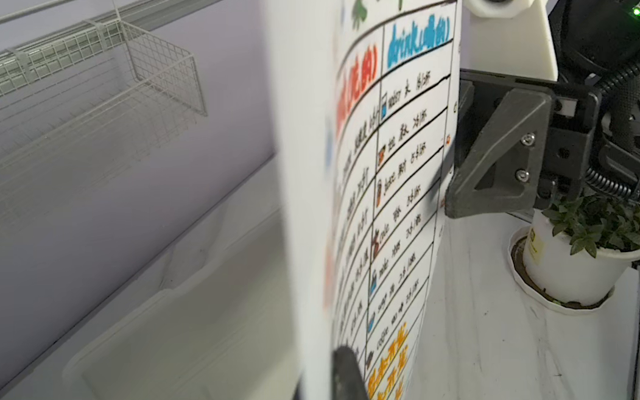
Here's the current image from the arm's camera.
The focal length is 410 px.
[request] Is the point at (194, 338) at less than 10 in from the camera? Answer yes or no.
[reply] no
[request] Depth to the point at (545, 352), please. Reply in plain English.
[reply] Roughly 24.7 in from the viewpoint.
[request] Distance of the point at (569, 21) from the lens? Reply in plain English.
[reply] About 9.5 in from the camera.
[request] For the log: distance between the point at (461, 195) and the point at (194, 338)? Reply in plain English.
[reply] It comes to 11.7 in.
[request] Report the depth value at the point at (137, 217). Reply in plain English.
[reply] Roughly 28.1 in from the viewpoint.
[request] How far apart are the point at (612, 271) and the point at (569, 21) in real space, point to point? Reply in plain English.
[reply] Approximately 19.2 in.
